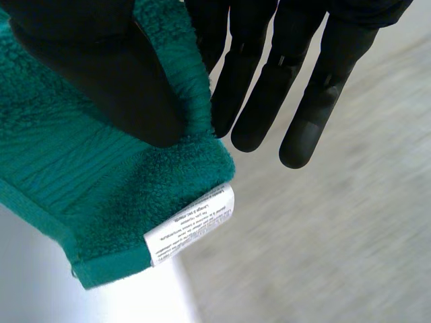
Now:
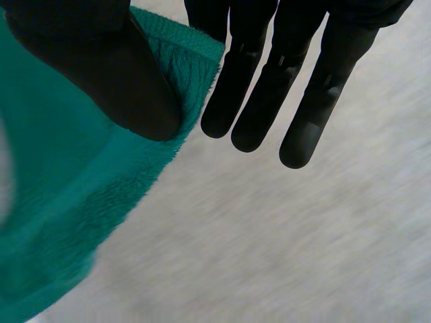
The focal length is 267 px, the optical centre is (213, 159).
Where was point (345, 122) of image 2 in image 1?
out of view
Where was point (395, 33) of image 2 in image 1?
out of view
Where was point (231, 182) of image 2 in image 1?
[375, 226]
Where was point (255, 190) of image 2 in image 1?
[404, 238]
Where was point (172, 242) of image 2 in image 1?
[307, 276]
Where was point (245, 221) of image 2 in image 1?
[391, 270]
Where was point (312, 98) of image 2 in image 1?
on the gripper
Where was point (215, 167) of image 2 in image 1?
[357, 207]
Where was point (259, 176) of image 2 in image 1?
[410, 224]
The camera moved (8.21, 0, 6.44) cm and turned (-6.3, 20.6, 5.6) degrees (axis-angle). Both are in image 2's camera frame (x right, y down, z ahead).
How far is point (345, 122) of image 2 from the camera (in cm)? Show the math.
Match in image 1: out of view, so can't triangulate
Estimated depth ≈ 53.2 cm
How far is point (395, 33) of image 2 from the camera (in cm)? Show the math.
Match in image 1: out of view, so can't triangulate
Estimated depth ≈ 56.8 cm
